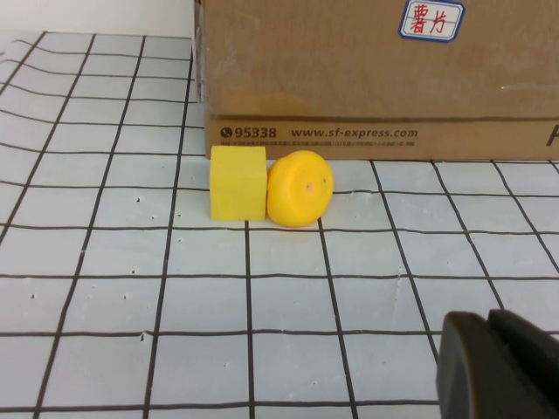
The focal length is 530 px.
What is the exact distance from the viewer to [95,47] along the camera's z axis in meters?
0.526

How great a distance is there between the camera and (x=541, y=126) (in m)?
0.396

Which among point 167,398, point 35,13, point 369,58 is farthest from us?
point 35,13

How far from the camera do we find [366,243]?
1.109 ft

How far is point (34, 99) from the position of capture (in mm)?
444

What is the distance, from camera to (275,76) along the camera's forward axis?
1.132 ft

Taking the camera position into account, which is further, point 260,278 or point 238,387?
point 260,278

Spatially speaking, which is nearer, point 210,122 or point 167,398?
point 167,398

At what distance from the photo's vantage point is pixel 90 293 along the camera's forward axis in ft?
0.964

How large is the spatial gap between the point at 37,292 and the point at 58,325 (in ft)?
0.090

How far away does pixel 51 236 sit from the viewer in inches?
12.85

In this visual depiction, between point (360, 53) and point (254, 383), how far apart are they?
0.699ft

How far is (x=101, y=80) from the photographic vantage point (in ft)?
1.570

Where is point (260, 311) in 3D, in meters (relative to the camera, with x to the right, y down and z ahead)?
(-0.009, 0.052, 0.291)

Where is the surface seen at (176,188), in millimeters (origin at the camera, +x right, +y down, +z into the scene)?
(-70, -20, 369)

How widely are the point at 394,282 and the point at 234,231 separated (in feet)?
0.342

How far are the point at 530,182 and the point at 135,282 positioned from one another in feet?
0.960

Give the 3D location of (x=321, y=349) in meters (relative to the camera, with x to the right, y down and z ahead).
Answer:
(0.024, 0.069, 0.275)

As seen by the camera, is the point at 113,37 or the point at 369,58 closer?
the point at 369,58

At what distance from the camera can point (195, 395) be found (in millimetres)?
252

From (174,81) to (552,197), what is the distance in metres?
0.329

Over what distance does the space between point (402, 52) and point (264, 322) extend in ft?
0.635

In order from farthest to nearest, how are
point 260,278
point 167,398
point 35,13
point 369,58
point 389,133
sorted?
point 35,13
point 389,133
point 369,58
point 260,278
point 167,398
